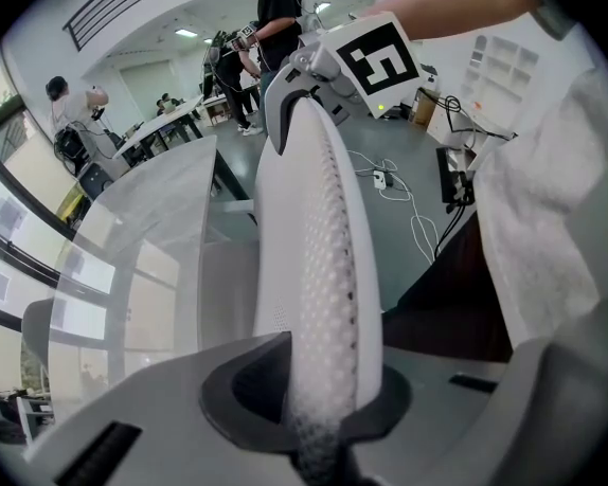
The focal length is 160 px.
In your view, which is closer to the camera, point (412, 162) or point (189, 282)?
point (189, 282)

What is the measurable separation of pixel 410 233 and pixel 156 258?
1331 mm

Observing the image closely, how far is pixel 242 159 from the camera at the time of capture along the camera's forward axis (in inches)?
66.68

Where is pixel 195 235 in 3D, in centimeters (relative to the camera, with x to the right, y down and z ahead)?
(-16.7, -1.3, 21.9)

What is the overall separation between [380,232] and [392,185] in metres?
0.55

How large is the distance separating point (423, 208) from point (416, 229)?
26.4cm

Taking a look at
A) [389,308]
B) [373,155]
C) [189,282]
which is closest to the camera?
[189,282]

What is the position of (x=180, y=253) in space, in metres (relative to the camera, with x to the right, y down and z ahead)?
(-0.186, 0.014, 0.205)

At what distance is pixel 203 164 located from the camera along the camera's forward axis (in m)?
0.33

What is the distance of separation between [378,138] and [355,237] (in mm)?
2411

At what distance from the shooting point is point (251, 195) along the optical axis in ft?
4.39

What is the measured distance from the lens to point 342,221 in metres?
0.07

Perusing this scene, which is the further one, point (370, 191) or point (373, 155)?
point (373, 155)

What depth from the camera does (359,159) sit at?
154.9 centimetres

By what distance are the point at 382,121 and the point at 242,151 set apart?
2.25 meters

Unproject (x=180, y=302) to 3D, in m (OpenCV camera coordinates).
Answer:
(-0.159, 0.075, 0.167)

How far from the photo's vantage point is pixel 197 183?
292 mm

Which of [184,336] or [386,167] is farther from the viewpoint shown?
[386,167]

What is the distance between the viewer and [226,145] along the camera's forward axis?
1964 millimetres

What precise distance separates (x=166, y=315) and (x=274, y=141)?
249 mm

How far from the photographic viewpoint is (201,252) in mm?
206

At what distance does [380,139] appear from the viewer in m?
1.79

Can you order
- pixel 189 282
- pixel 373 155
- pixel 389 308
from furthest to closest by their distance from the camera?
1. pixel 373 155
2. pixel 389 308
3. pixel 189 282
